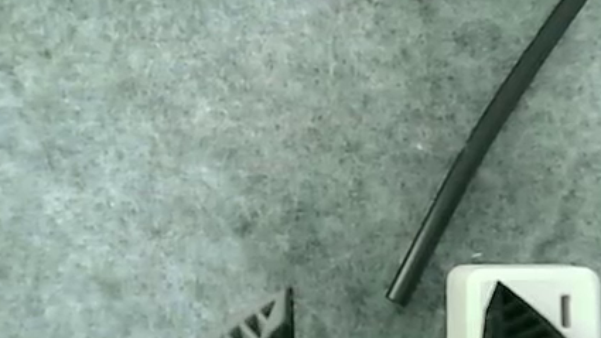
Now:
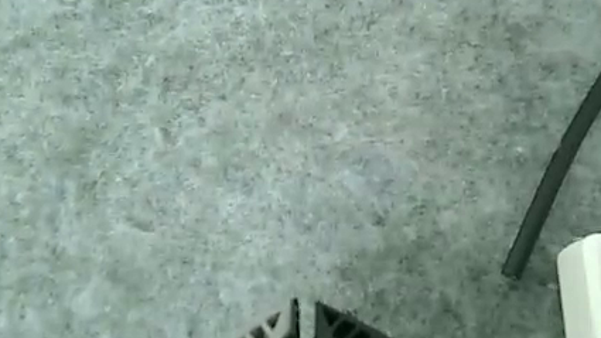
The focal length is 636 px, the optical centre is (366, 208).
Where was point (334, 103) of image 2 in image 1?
[193, 72]
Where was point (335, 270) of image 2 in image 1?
[190, 287]
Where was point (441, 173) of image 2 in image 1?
[324, 169]
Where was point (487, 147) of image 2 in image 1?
[381, 139]
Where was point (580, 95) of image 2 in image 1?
[498, 78]
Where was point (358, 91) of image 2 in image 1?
[225, 56]
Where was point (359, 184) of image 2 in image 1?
[223, 179]
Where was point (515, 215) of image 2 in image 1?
[408, 225]
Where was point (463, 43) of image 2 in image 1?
out of view
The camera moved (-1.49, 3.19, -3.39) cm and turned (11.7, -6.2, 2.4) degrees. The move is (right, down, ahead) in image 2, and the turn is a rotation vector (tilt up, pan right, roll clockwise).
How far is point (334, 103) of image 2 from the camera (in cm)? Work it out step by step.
Match in image 1: (193, 72)
Lens distortion: small
With the camera's turn undone = (193, 72) rotated by (-11.7, 6.2, -2.4) degrees = (265, 211)
Disparity in y = 211 - 103 = 108 px
Pixels from centre = 211 - 208 = 3 px
Depth = (focal length × move down - pixels from centre × move ahead) / disparity = (636 × 3.19 - 3 × (-3.39)) / 108 = (2028.84 - (-10.17)) / 108 = 2039.01 / 108 = 18.9 cm
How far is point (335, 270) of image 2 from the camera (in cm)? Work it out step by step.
Match in image 1: (190, 287)
Lens distortion: small
With the camera's turn undone = (190, 287) rotated by (-11.7, 6.2, -2.4) degrees = (262, 427)
Disparity in y = 427 - 270 = 157 px
Pixels from centre = 427 - 208 = 219 px
Depth = (focal length × move down - pixels from centre × move ahead) / disparity = (636 × 3.19 - 219 × (-3.39)) / 157 = (2028.84 - (-742.41)) / 157 = 2771.25 / 157 = 17.7 cm
